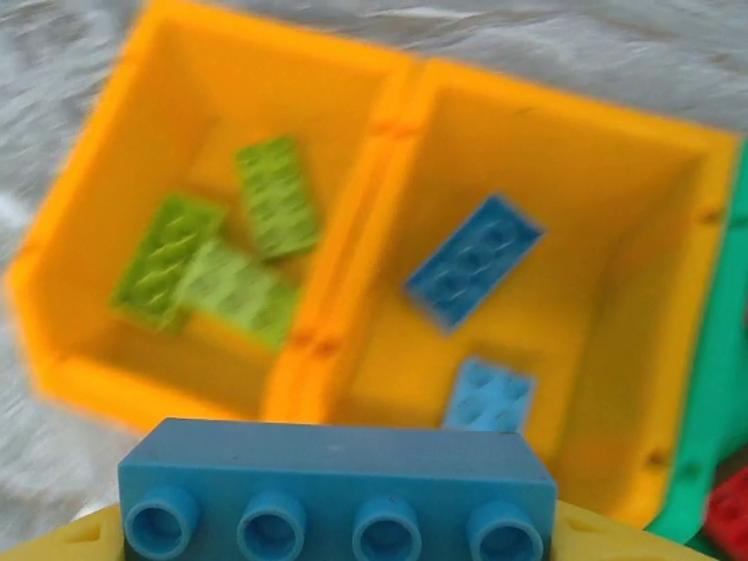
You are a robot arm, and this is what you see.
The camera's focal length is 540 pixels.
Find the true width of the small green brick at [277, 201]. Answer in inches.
1.3 inches
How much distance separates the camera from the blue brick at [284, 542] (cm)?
7.4 centimetres
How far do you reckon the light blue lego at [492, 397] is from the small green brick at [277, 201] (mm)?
141 millimetres
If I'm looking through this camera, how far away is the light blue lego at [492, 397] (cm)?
23.3 centimetres
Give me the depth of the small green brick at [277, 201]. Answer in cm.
27.3 centimetres
